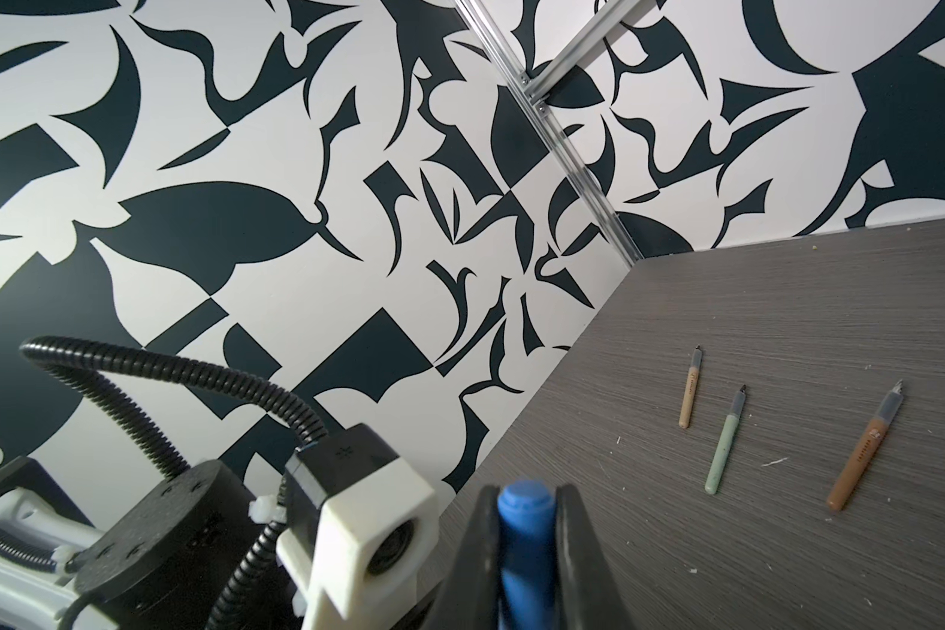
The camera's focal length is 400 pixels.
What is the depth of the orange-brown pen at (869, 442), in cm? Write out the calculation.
Actual span ~ 12.1 cm
Edge pixels: (832, 510), (902, 383)
Apparent span = sqrt((902 - 832)**2 + (510 - 383)**2) = 145 px
Distance = focal length * actual span / apparent span = 400 * 12.1 / 145 = 33.4 cm
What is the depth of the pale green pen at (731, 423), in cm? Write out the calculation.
Actual span ~ 11.8 cm
Edge pixels: (709, 494), (743, 386)
Apparent span = sqrt((743 - 709)**2 + (494 - 386)**2) = 113 px
Distance = focal length * actual span / apparent span = 400 * 11.8 / 113 = 41.8 cm
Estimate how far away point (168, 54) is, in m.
0.577
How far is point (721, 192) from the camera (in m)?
0.676
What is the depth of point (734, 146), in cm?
61.0
